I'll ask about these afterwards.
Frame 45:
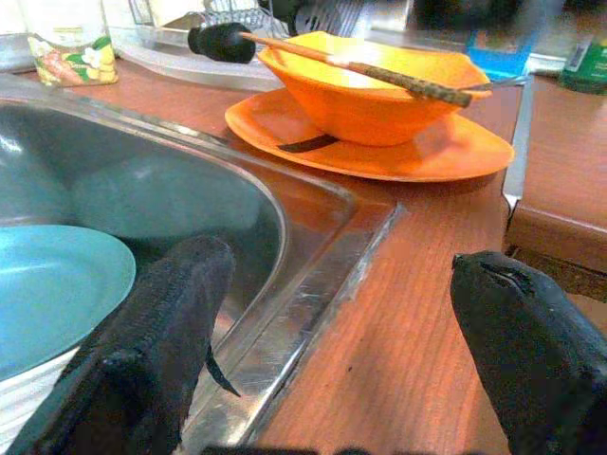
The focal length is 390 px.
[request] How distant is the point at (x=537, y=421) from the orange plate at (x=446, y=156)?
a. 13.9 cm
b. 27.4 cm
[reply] b
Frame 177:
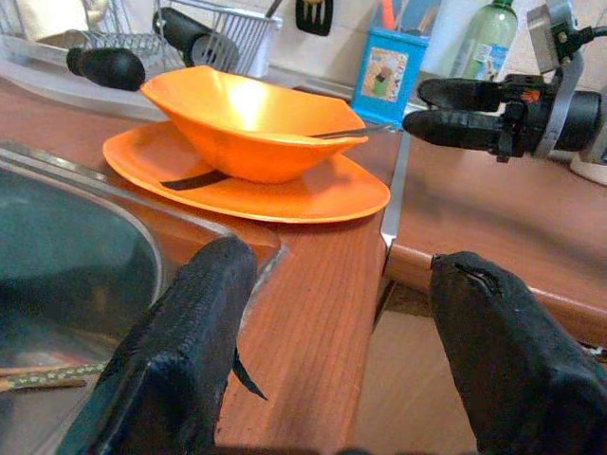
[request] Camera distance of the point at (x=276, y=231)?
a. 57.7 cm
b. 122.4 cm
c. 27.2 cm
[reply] c
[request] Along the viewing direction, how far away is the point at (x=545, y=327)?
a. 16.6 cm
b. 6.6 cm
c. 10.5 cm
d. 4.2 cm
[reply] b
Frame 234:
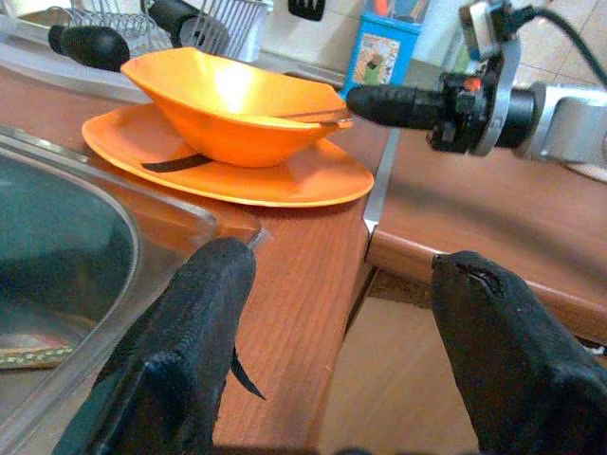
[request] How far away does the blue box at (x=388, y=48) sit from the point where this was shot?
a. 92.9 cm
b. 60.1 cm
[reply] b
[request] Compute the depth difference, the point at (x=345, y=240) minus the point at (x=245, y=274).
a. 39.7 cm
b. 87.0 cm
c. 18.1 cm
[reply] c
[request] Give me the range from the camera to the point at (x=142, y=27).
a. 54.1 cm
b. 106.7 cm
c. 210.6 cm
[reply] a
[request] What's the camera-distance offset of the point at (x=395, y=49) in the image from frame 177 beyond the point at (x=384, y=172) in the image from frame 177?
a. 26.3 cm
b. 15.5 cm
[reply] b
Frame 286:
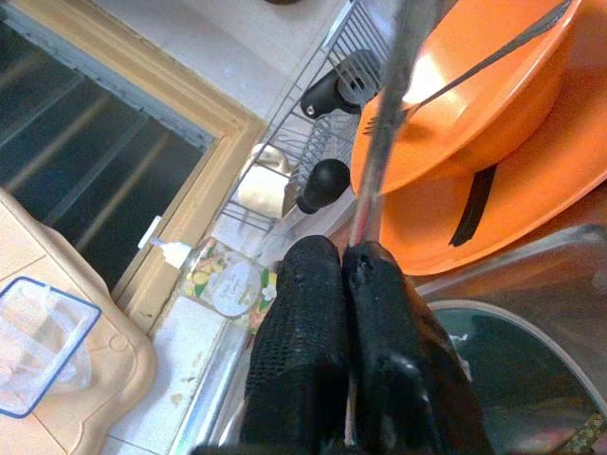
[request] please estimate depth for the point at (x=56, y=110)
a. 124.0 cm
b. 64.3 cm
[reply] b
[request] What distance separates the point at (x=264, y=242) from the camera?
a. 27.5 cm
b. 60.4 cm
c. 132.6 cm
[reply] b
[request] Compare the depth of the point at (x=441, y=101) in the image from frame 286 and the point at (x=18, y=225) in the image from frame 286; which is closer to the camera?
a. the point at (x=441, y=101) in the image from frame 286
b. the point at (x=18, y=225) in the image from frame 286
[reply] a
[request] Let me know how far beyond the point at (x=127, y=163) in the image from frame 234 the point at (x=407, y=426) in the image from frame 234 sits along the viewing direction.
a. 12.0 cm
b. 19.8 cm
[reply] b
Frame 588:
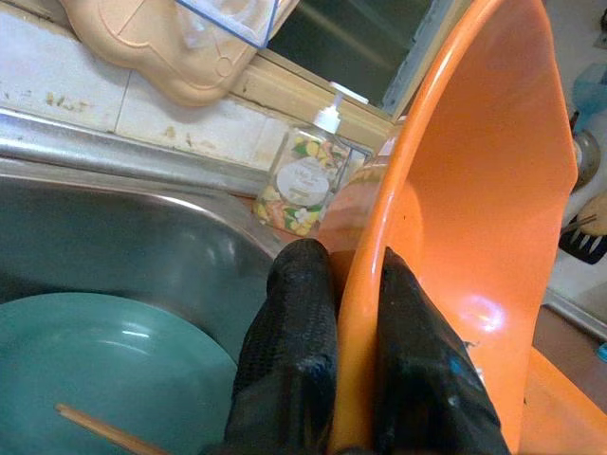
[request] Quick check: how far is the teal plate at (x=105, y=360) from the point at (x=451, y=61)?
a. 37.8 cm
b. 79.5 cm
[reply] a
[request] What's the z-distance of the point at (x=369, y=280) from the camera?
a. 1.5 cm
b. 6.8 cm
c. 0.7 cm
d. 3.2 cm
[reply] b
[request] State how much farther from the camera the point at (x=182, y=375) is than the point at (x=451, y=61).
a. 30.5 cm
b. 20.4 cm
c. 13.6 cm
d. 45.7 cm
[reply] a
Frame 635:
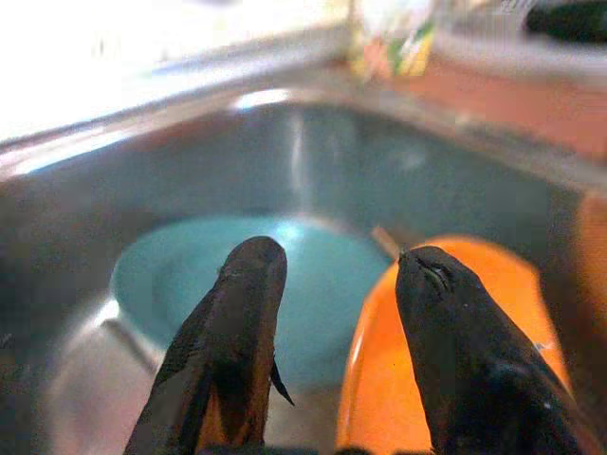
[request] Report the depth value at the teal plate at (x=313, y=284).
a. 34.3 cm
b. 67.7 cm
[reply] a
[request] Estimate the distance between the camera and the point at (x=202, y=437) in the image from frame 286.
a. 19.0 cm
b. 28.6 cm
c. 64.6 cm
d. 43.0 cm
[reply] d
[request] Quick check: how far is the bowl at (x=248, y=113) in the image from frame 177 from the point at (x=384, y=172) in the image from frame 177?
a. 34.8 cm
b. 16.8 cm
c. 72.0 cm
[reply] b
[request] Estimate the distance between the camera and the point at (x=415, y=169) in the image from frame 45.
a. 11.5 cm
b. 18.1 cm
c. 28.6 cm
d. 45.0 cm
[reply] c
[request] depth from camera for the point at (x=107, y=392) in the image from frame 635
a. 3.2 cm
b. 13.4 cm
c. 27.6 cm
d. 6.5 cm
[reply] c
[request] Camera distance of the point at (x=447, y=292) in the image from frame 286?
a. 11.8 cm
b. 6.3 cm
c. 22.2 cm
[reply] c
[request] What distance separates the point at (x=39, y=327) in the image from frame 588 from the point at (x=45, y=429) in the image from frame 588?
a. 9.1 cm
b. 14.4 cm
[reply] a
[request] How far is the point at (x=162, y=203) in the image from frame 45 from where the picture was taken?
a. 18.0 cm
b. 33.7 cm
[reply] b
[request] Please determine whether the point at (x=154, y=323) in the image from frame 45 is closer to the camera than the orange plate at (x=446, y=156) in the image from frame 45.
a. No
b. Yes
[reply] b
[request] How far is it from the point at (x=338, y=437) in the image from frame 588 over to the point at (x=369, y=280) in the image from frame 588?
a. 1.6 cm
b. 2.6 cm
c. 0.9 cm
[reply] b
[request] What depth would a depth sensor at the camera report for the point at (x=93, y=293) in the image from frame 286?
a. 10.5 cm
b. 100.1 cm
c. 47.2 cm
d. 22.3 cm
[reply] c
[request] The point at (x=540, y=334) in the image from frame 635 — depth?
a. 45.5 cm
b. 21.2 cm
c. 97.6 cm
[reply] b
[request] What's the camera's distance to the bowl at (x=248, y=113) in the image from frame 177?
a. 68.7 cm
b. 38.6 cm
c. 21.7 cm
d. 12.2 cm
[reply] b
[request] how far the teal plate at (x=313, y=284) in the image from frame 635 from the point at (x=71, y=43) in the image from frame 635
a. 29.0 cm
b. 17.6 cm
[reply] a
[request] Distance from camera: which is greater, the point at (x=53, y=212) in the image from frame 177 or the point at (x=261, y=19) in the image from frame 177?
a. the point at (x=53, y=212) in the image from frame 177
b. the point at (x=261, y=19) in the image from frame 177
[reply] b
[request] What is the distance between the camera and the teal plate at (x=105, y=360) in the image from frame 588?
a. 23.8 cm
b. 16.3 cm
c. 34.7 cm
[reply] c
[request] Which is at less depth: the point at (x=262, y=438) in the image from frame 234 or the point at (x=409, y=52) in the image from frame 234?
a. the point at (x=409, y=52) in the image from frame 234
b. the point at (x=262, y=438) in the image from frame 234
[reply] b
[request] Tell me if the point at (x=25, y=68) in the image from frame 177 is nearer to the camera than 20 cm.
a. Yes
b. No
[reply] b
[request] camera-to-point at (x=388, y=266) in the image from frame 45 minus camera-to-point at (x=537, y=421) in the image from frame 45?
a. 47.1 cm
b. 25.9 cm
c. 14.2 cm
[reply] c
